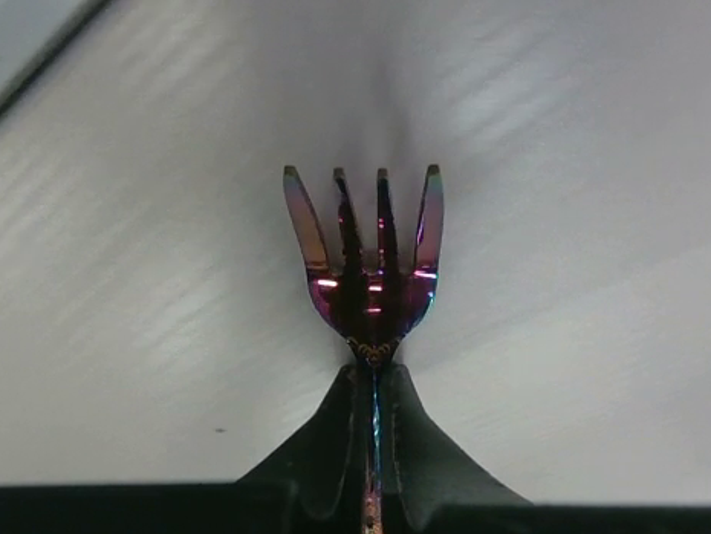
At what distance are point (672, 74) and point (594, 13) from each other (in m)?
0.018

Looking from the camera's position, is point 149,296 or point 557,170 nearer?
point 557,170

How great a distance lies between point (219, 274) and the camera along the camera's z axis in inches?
5.03

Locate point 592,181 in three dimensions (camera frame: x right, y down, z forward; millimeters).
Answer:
(45, -16, 113)

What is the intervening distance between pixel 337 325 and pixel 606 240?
0.192ft

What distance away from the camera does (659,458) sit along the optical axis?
0.184 meters

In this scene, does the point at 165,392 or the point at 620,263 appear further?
the point at 165,392

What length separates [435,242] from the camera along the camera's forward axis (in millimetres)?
115

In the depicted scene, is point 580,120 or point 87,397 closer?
point 580,120

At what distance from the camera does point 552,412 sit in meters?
0.165

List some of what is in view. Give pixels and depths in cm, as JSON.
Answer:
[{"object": "fork", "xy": [366, 263], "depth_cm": 12.0}]

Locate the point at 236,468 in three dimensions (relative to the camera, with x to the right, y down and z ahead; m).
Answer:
(-0.037, 0.063, 0.183)

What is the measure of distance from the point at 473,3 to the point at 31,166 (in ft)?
0.267

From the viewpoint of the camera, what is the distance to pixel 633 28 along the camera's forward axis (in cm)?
9.3

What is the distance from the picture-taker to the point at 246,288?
0.428 feet

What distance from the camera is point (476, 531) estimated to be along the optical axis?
0.102 feet

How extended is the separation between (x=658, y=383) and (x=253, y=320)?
10.9 centimetres

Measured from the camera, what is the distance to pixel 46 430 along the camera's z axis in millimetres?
167
